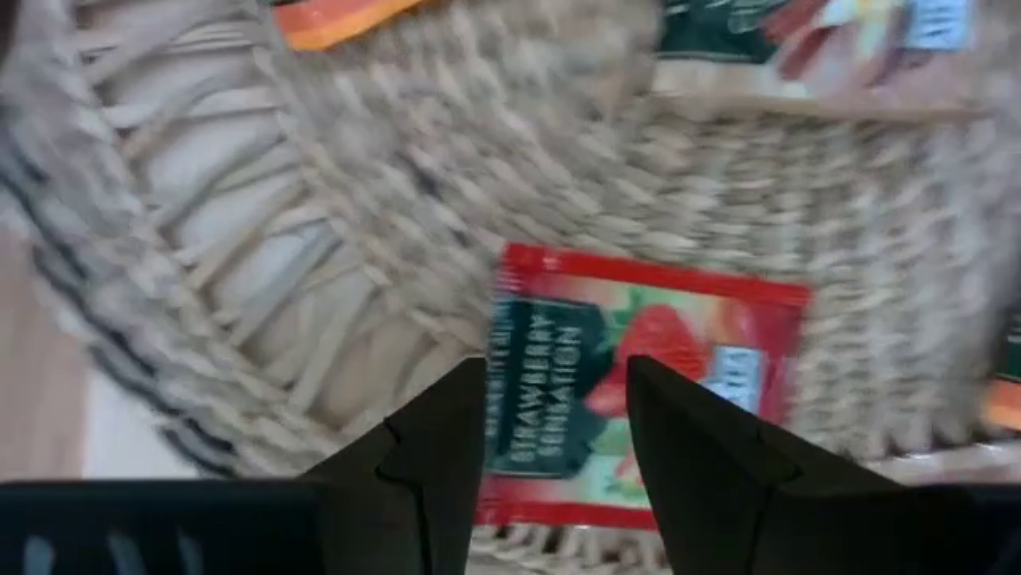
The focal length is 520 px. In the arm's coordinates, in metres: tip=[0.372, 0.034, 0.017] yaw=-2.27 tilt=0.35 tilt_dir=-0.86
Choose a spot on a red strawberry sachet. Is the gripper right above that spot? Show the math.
Red strawberry sachet: pixel (594, 310)
Where the gripper would land: (553, 374)
Error right in the picture ≈ 0.010 m
Error up in the picture ≈ 0.015 m
Picture right, in the arm's axes = (cos(yaw), sin(yaw)) = (cos(-2.27), sin(-2.27)) = (-0.644, -0.765)
Picture up, in the arm's axes = (-sin(yaw), cos(yaw)) = (0.765, -0.644)
Move = error right × picture right + error up × picture up = 0.010 × (-0.644, -0.765) + 0.015 × (0.765, -0.644) = (0.005, -0.017) m
New position = tip + move = (0.372, 0.034) + (0.005, -0.017) = (0.377, 0.017) m
Distance to move = √(0.005² + (-0.017)²) = 0.018 m
Lined up (within 0.02 m)? 0.018 < 0.02, so yes
